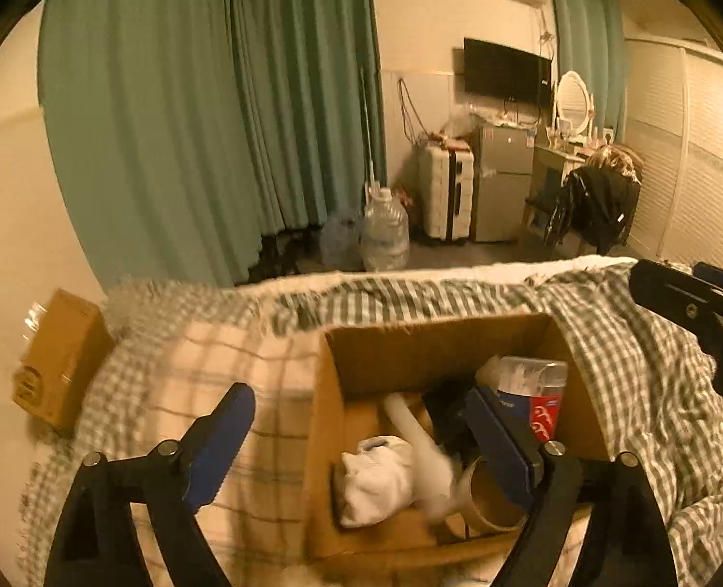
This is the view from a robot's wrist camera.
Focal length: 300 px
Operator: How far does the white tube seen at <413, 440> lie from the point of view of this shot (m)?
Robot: Depth: 0.240 metres.
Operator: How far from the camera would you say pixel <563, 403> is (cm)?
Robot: 20.8 centimetres or so.
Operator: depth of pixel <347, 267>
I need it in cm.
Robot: Estimated at 179.0 centimetres.
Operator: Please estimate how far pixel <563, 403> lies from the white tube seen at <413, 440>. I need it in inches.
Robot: About 5.6 inches.
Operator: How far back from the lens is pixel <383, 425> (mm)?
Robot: Somewhere near 281 millimetres.
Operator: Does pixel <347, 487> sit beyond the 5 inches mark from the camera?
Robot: yes
